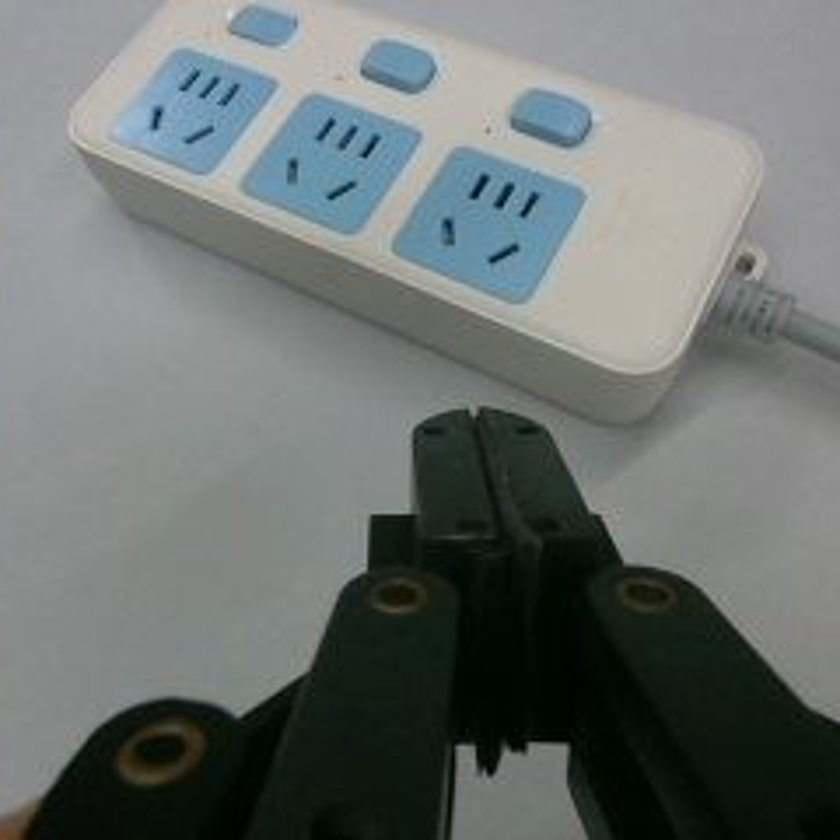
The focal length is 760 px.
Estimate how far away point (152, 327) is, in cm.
20.5
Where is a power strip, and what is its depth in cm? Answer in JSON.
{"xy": [509, 208], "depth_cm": 17.2}
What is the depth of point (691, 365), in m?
0.184
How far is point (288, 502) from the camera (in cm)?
18.1
